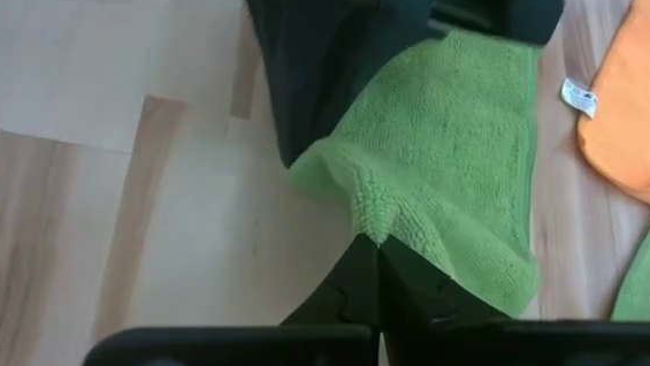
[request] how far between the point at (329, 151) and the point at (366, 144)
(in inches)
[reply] 2.1 inches.
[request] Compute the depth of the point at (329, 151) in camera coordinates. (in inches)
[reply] 5.6 inches.
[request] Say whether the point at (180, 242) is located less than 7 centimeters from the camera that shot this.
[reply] No.
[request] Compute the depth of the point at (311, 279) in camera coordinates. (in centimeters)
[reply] 16.7 centimeters.
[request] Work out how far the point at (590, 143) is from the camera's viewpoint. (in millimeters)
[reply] 256 millimeters.
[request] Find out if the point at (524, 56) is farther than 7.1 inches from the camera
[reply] Yes.
